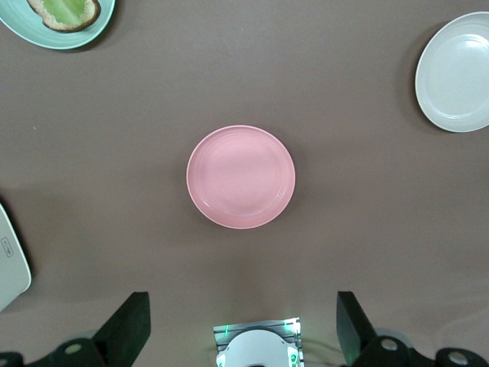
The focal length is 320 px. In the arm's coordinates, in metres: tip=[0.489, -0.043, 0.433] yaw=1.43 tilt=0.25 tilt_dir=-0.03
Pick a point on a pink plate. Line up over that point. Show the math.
Pink plate: at (240, 169)
Going straight down, the gripper lands at: (250, 135)
Gap right in the picture ≈ -0.020 m
Gap up in the picture ≈ -0.064 m
Picture right, in the arm's axes = (cos(yaw), sin(yaw)) = (cos(1.43), sin(1.43)) = (0.140, 0.990)
Picture up, in the arm's axes = (-sin(yaw), cos(yaw)) = (-0.990, 0.140)
Move = gap right × picture right + gap up × picture up = -0.020 × (0.140, 0.990) + (-0.064) × (-0.990, 0.140) = (0.061, -0.029) m
Goal = tip + move = (0.489, -0.043) + (0.061, -0.029) = (0.550, -0.072) m
Distance to move = √(0.061² + (-0.029)²) = 0.068 m
Lined up already (within 0.02 m)? 0.068 ≥ 0.02, so no
